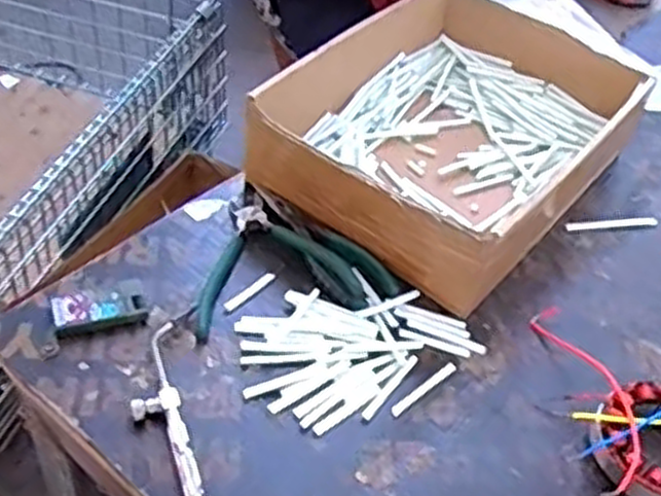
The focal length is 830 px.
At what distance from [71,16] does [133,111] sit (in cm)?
44.6

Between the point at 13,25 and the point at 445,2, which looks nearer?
the point at 445,2

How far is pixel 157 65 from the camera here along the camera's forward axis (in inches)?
46.68

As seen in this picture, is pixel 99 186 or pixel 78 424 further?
pixel 99 186

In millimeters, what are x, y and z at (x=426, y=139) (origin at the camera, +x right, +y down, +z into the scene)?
(91, -104, 790)

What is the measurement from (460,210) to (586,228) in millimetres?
113

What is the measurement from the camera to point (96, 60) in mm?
1524

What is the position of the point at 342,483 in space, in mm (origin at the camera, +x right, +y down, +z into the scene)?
(8, 151, 536)

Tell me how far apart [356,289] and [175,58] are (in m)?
0.744

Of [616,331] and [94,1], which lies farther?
[94,1]

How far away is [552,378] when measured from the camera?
2.017 feet

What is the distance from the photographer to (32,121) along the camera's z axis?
146.0 cm

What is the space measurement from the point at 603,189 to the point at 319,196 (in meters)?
0.289

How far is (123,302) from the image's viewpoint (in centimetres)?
60.9

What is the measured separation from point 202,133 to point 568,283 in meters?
0.873

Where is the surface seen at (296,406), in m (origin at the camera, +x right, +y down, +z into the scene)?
(-0.024, 0.109, 0.573)

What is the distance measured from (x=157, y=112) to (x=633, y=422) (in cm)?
88.7

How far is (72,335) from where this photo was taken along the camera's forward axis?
1.938 feet

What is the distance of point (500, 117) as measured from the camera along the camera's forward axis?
81.8cm

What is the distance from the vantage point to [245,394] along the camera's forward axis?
0.576 meters

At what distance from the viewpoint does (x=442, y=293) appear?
645 millimetres

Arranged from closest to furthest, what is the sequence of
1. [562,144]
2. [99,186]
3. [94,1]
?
[562,144] < [99,186] < [94,1]

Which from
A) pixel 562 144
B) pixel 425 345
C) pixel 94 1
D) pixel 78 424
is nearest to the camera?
pixel 78 424
